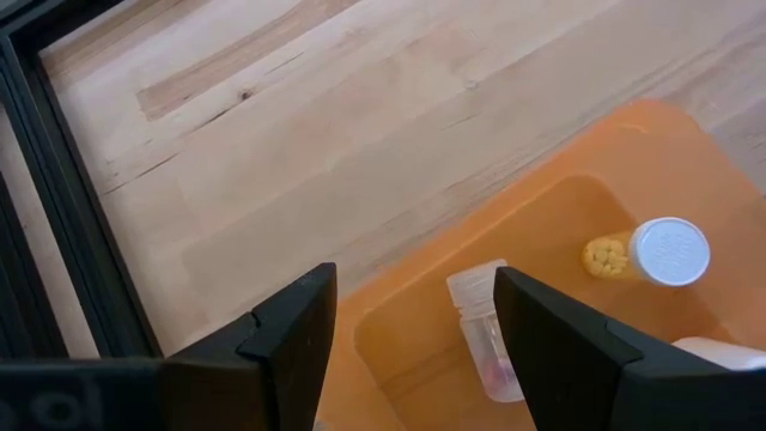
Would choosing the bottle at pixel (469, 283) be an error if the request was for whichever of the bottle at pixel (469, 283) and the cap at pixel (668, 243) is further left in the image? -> no
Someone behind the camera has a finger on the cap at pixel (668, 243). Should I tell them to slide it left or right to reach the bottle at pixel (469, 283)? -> left
